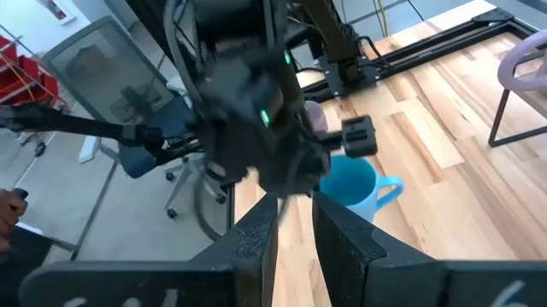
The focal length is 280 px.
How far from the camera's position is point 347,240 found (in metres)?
0.07

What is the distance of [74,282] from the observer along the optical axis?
36 millimetres

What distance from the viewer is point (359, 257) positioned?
6.4 centimetres

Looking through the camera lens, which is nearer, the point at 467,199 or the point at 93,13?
the point at 467,199

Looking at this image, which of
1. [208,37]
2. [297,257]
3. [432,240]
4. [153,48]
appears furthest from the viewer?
[153,48]

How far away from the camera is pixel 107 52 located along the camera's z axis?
5.303ft

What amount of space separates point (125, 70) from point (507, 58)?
6.039 feet

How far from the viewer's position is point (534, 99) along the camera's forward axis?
35.8 centimetres

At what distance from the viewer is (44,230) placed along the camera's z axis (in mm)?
2443

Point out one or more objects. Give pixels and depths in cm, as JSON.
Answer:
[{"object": "blue mug", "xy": [349, 181], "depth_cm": 40.0}]

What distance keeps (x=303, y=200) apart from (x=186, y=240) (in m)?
1.36

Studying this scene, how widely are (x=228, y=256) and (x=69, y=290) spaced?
0.03 meters

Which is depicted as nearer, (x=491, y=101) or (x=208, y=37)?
(x=208, y=37)

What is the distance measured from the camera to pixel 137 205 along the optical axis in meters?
2.15

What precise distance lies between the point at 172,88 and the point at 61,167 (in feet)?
7.56

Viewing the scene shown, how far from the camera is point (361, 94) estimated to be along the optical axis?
716 mm

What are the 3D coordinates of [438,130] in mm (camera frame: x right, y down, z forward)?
(339, -50, 557)

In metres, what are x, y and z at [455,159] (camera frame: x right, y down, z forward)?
(0.339, 0.008, 0.505)
